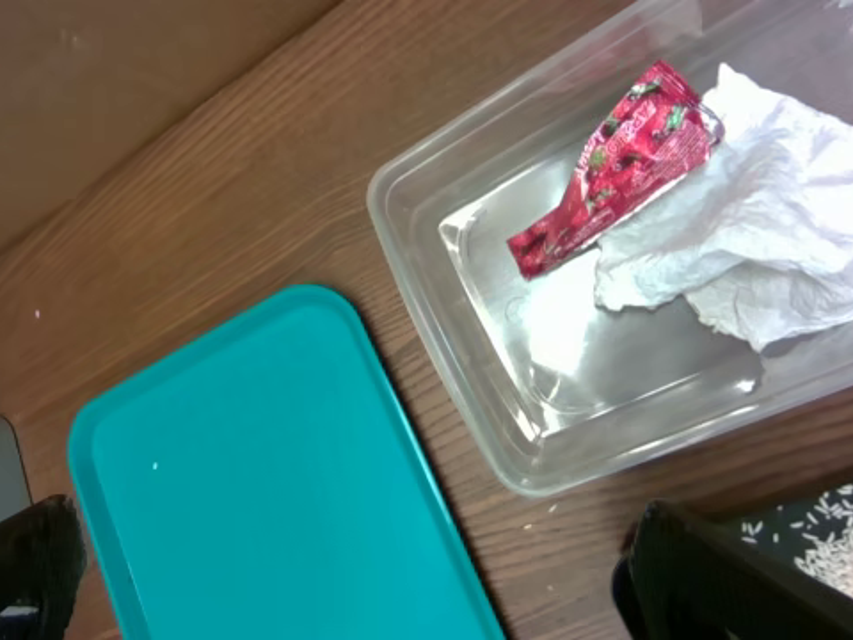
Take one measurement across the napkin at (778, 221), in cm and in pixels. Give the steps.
Physical size ≈ 12.1 cm
Edge pixels: (730, 334), (825, 114)
Size in pixels = √((825 - 730)² + (334 - 114)²) = 240 px
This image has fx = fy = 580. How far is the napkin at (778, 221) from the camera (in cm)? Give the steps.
Depth = focal length · physical size / size in pixels = 580 · 12.1 / 240 = 29.2 cm
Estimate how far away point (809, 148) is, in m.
0.288
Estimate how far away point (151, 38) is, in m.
0.397
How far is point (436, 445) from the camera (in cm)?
39.5
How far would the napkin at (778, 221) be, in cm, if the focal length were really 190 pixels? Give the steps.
Depth = focal length · physical size / size in pixels = 190 · 12.1 / 240 = 9.6 cm
